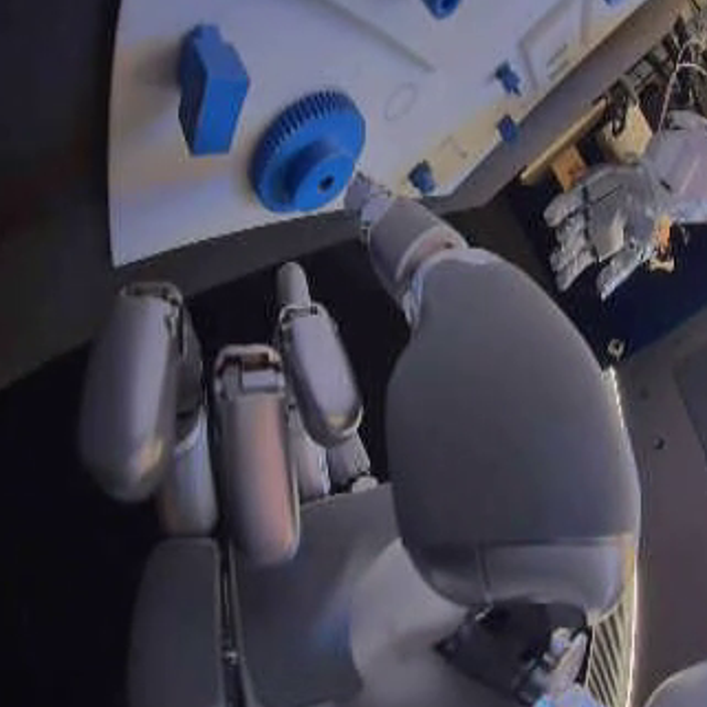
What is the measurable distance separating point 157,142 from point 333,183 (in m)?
0.084

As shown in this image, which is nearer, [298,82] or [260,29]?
[260,29]

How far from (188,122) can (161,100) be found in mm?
14

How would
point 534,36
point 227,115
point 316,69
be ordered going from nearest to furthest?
point 227,115
point 316,69
point 534,36

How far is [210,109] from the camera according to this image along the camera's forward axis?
6.3cm

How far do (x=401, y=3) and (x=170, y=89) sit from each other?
84 millimetres

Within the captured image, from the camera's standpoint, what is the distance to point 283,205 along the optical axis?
144 mm

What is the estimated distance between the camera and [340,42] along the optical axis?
9.0 centimetres

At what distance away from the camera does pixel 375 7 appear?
7.4cm

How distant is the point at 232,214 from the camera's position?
0.149m

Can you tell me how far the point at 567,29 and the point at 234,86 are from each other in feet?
0.823

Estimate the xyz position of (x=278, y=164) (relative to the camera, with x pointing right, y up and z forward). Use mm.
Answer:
(-35, 67, 120)

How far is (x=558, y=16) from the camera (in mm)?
118

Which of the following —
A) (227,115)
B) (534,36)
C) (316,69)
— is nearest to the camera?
(227,115)

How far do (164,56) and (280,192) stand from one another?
8.0cm

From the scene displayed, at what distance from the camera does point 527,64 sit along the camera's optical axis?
0.169 m

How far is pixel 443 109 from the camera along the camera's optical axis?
0.180 m

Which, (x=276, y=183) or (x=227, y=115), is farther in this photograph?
(x=276, y=183)

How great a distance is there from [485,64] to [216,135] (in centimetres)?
18.8

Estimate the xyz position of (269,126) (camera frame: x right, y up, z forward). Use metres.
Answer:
(-0.038, 0.077, 0.111)

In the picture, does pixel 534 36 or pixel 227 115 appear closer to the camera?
pixel 227 115

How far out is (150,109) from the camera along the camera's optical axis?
0.068 meters

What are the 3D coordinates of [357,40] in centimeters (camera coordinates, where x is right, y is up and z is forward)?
(0.0, 10.1, 9.3)
